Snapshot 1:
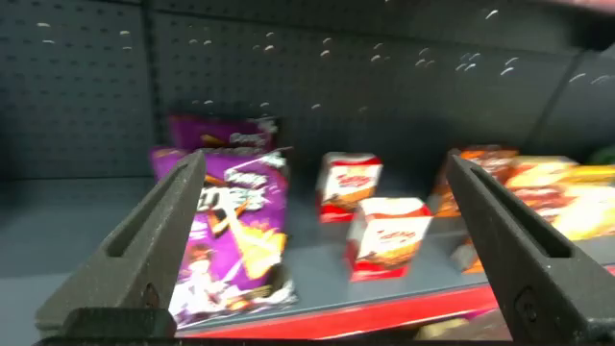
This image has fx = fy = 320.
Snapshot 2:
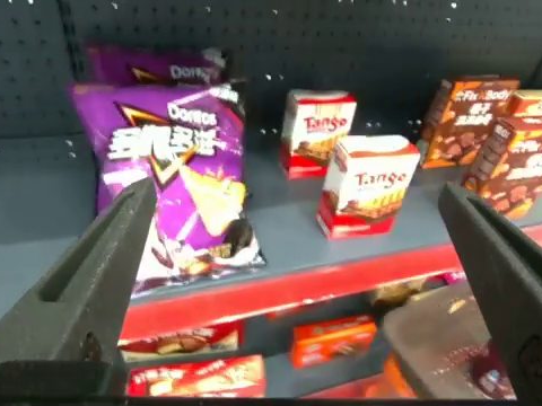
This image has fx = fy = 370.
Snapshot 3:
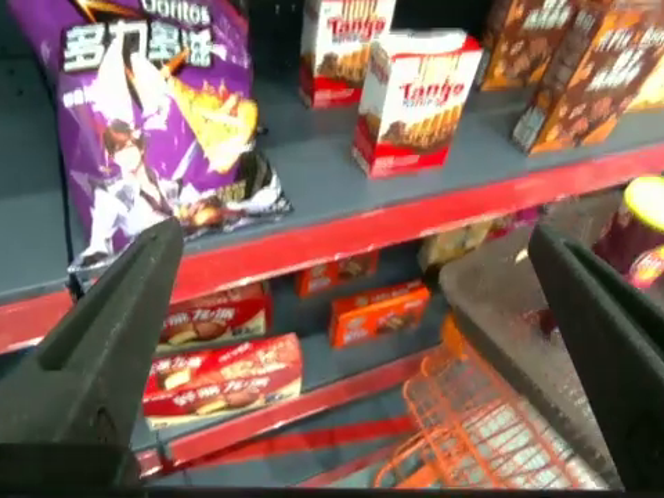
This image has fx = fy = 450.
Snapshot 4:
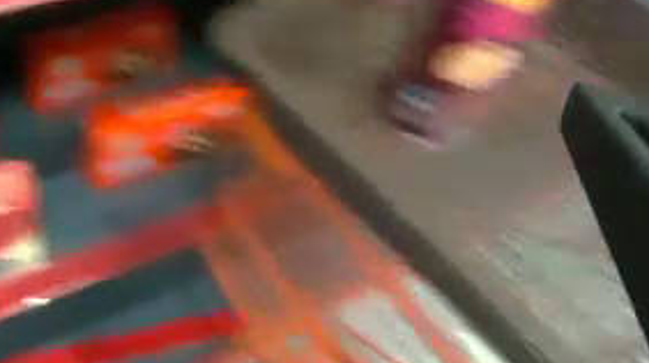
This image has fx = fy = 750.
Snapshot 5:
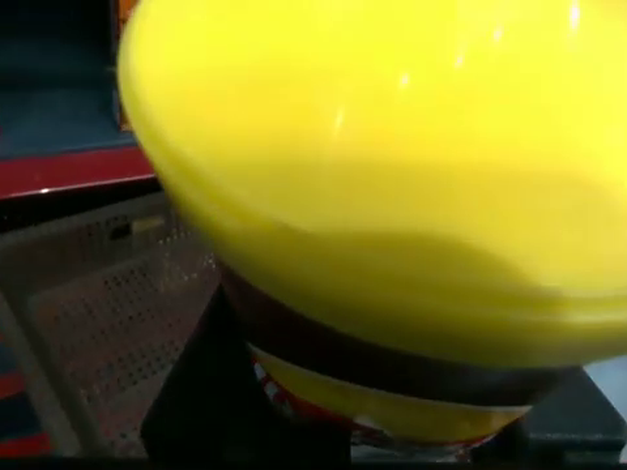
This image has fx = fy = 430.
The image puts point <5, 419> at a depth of 32.2 inches.
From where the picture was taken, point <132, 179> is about 20.8 inches away.
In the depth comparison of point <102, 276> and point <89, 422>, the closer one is point <89, 422>.
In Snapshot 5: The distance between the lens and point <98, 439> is 16.8 inches.
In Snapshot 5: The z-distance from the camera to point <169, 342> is 20.4 inches.
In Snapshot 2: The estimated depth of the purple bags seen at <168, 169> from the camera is 15.2 inches.
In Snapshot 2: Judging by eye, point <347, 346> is 31.9 inches from the camera.
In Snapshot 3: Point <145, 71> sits 13.6 inches from the camera.
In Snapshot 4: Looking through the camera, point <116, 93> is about 35.1 inches away.
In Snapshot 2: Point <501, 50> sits 27.8 inches from the camera.
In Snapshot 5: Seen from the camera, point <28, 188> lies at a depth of 18.9 inches.
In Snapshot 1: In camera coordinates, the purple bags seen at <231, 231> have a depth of 16.0 inches.
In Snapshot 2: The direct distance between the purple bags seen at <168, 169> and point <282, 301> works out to 8.5 inches.
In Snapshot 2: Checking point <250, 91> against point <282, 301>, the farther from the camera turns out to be point <250, 91>.
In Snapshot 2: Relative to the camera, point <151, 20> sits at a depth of 19.4 inches.
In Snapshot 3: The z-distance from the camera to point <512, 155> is 22.3 inches.
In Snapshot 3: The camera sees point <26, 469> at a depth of 2.3 inches.
